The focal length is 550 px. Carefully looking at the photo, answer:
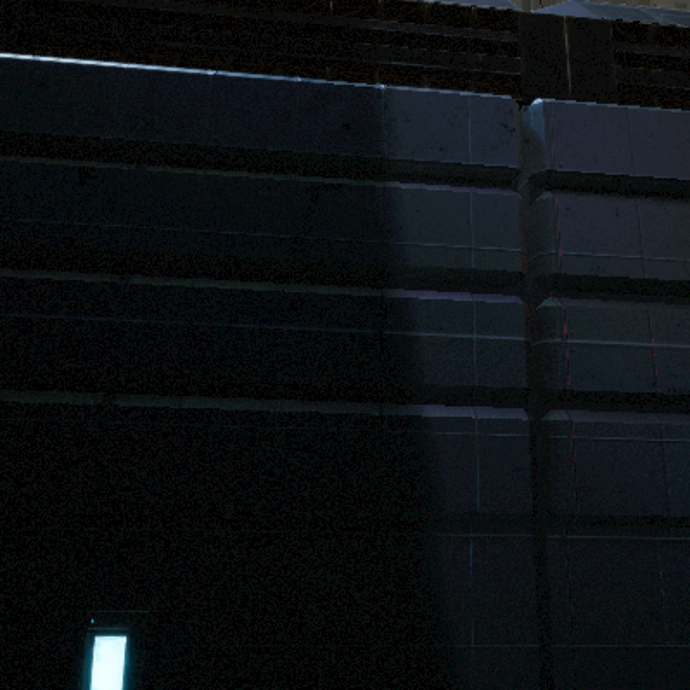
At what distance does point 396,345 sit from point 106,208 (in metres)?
2.55

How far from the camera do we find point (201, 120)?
4493 millimetres

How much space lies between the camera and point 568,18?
5523 millimetres

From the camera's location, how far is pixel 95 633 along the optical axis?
4.05 meters

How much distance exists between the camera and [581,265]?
4.58 m

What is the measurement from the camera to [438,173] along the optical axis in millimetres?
4672

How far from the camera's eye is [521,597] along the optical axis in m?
4.40

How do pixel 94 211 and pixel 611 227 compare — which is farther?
pixel 611 227

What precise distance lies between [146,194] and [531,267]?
3.31m

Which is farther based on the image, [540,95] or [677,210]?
[540,95]

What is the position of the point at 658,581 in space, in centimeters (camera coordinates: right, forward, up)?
(243, 450, -179)

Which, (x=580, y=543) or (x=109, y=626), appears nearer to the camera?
(x=109, y=626)

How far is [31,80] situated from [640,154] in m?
5.31

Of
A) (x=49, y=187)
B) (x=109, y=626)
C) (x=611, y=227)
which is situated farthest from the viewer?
(x=611, y=227)

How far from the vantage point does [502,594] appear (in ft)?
14.4

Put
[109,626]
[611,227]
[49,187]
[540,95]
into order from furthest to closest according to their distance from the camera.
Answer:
[540,95], [611,227], [49,187], [109,626]

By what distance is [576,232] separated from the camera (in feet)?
15.1

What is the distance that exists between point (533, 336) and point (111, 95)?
4.11 m

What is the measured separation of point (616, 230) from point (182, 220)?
3.65m

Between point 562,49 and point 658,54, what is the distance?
1.07 metres

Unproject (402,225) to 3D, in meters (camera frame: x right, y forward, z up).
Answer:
(0.48, 4.51, 1.02)

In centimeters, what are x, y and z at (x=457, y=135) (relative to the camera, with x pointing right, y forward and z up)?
(99, 466, 186)

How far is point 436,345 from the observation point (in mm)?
4393
